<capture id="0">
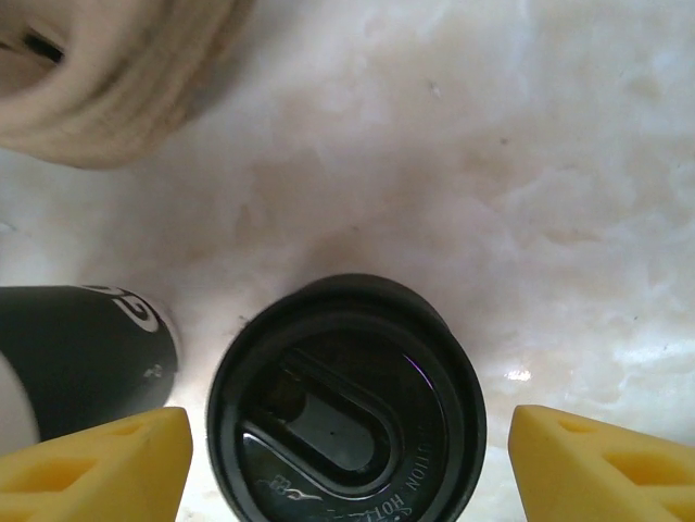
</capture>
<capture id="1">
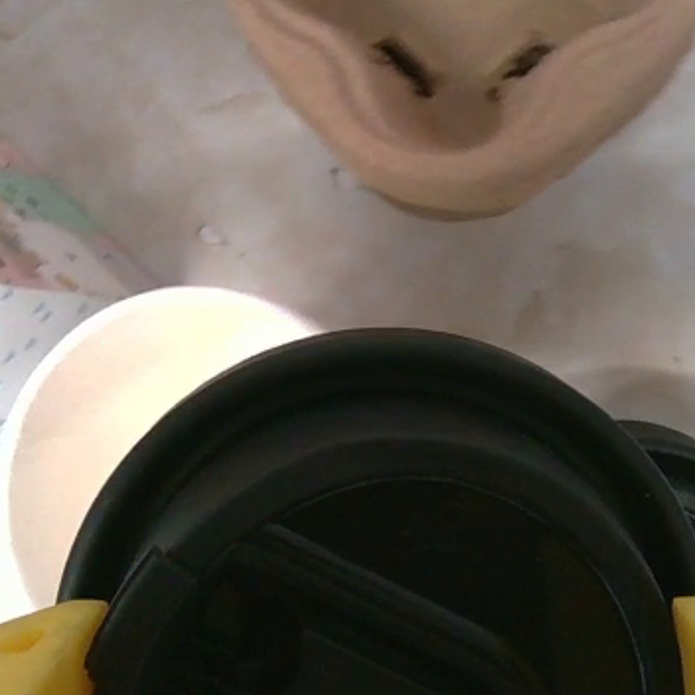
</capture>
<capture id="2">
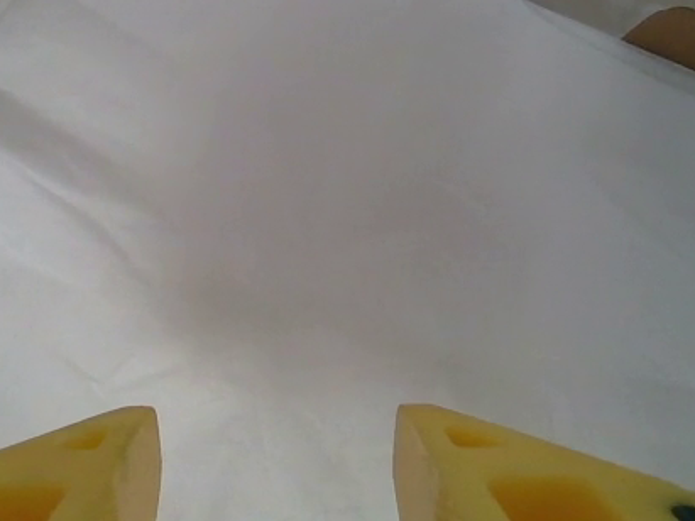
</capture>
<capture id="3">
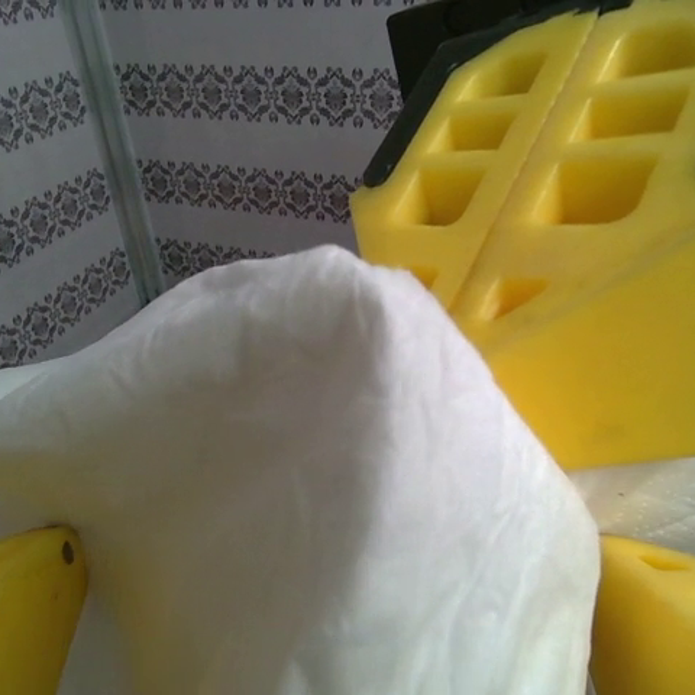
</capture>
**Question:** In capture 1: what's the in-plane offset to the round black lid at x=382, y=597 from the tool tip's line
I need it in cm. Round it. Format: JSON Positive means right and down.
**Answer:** {"right_cm": 0, "down_cm": -1}

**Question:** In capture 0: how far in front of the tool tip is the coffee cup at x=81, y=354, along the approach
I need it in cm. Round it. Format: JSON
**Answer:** {"estimate_cm": 3}

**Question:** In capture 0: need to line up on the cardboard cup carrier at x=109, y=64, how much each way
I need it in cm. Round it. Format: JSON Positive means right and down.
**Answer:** {"right_cm": -6, "down_cm": -7}

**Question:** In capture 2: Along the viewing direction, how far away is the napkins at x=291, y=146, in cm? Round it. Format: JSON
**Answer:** {"estimate_cm": 15}

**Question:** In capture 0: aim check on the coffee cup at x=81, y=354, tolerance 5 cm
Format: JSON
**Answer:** {"estimate": false}

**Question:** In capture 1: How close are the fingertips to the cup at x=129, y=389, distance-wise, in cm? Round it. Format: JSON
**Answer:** {"estimate_cm": 10}

